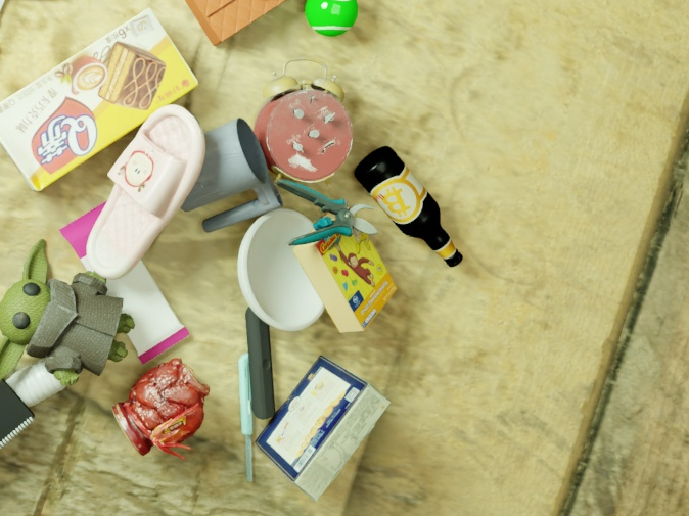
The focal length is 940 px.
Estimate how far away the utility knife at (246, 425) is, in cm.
118.6
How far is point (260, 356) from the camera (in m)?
1.171
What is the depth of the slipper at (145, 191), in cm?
106.6
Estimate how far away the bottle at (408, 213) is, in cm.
120.6
